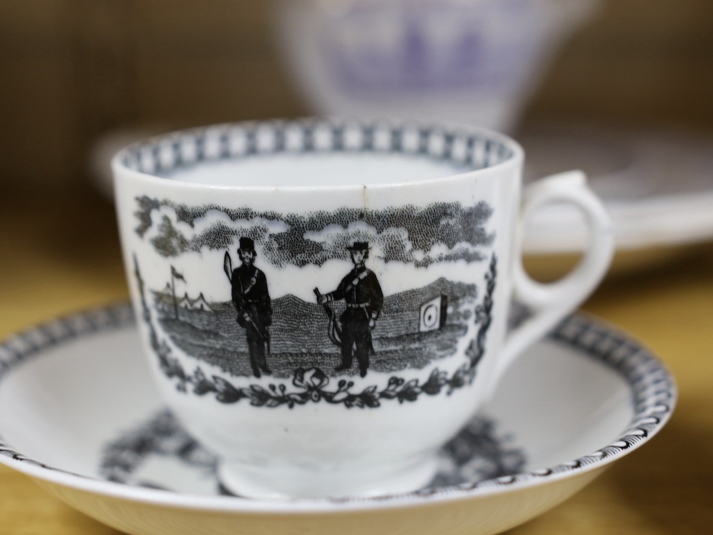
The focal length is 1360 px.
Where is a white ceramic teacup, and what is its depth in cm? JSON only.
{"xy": [336, 289], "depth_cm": 25.0}
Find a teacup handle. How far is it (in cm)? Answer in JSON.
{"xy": [570, 284], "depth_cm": 28.8}
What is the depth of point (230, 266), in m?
0.251
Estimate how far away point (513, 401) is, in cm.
31.7
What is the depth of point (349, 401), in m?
0.259
